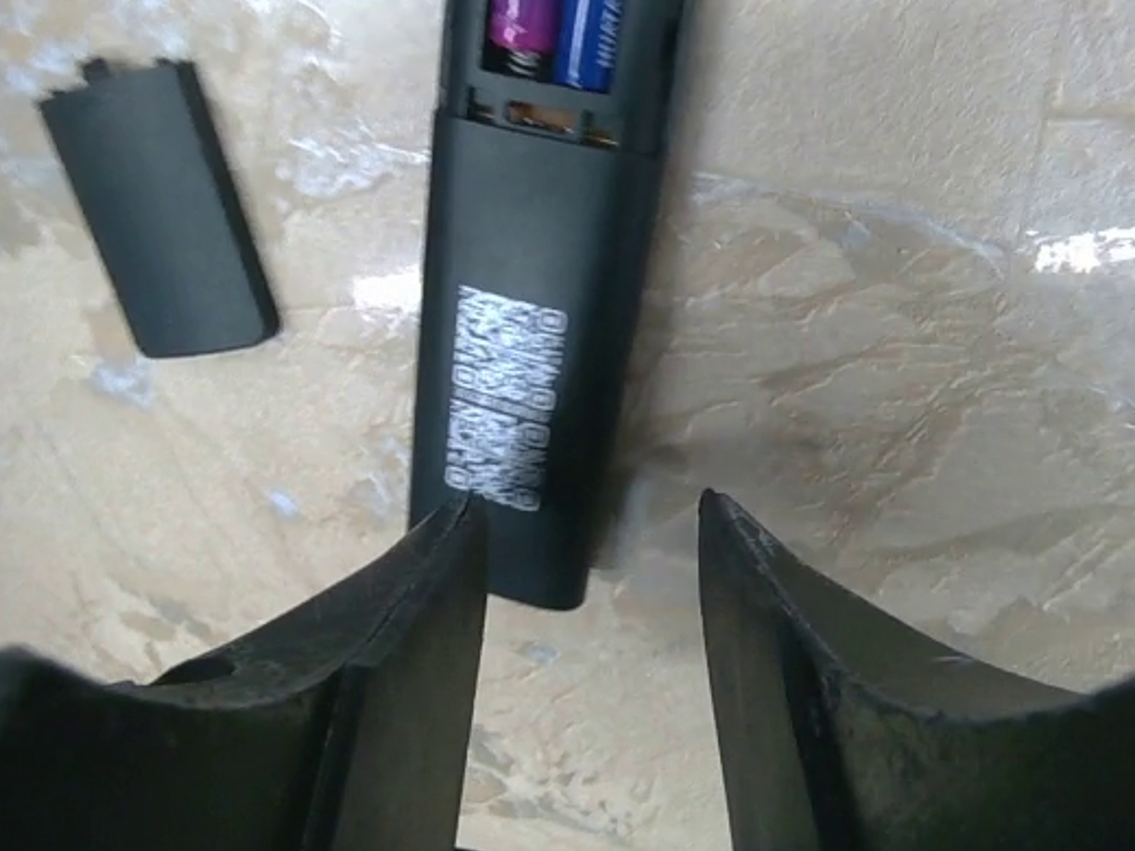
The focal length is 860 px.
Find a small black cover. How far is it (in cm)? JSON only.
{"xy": [132, 134], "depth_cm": 16.5}
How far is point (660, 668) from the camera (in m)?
0.185
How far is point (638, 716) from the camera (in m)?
0.193
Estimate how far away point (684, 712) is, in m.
0.189
